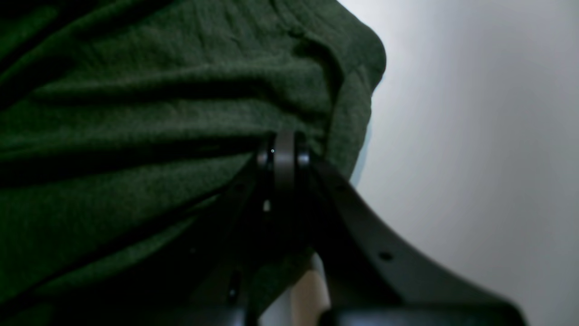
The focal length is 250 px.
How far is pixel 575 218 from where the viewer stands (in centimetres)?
12.1

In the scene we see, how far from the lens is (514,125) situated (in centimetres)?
12.7

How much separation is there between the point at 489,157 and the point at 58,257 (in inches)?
7.73

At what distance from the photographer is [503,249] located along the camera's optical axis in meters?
0.116

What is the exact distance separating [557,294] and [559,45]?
134 mm

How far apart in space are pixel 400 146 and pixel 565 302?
10.5cm

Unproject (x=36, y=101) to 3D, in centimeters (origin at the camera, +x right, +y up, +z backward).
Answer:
(-11.1, 2.7, -10.7)

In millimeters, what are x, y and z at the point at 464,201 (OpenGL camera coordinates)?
(84, -18, -118)

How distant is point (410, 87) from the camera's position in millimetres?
125

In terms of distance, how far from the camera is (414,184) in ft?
0.386

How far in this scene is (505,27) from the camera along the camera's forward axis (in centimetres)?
13.6

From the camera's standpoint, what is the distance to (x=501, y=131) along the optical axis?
12.6 centimetres

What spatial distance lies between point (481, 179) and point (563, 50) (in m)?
0.096

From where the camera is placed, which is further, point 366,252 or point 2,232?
point 2,232

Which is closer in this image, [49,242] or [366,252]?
[366,252]

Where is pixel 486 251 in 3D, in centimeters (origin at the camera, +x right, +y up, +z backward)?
(9.1, -4.1, -11.5)

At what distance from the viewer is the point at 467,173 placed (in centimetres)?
12.1

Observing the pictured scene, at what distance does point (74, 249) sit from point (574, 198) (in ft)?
0.757

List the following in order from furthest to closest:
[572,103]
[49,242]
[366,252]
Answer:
[572,103] > [49,242] > [366,252]

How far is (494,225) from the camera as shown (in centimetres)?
11.7

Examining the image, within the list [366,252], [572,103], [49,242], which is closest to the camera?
[366,252]
